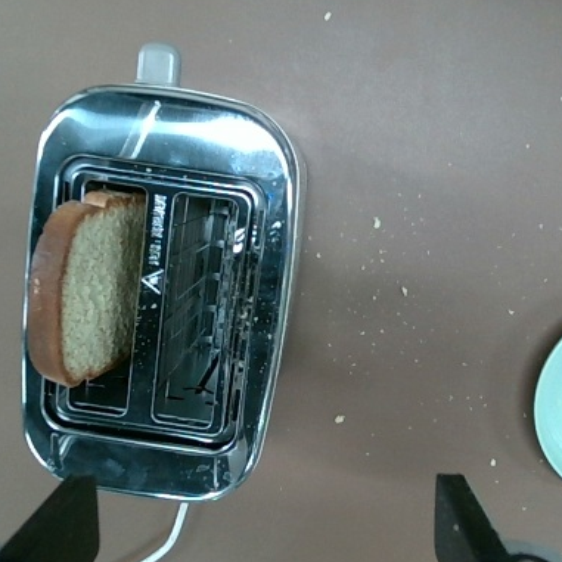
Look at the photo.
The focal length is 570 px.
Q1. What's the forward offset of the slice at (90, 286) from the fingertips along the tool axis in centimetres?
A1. 14.8

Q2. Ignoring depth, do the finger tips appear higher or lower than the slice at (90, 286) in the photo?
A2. lower

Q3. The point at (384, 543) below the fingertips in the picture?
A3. yes

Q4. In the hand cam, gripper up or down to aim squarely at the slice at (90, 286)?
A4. up

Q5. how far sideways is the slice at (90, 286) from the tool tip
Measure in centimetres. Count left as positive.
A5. +10.5

